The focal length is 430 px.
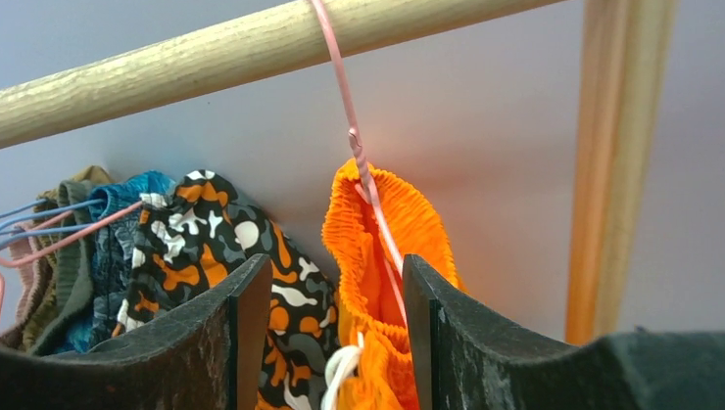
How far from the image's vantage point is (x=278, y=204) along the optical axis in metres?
0.49

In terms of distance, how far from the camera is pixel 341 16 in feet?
0.58

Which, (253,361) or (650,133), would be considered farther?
(650,133)

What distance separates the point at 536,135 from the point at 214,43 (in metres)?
0.30

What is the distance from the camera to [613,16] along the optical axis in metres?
0.17

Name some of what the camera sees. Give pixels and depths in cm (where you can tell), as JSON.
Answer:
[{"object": "wooden clothes rail", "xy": [181, 68], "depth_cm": 18.9}, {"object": "pink hanger", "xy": [353, 128]}]

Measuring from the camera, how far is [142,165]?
482 millimetres

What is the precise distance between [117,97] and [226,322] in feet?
0.51

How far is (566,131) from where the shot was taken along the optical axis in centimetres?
38.0

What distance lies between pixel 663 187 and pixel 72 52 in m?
0.58

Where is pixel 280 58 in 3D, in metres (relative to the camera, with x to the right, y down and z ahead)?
(-0.036, -0.065, 0.186)

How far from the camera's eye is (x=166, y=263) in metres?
0.37

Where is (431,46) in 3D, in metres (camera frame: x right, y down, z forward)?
(0.056, -0.129, 0.347)

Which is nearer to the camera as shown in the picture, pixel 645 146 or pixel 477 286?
pixel 645 146

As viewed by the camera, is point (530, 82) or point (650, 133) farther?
point (530, 82)

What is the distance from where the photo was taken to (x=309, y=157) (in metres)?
0.44

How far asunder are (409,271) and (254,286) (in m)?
0.05

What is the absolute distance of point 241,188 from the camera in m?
0.48
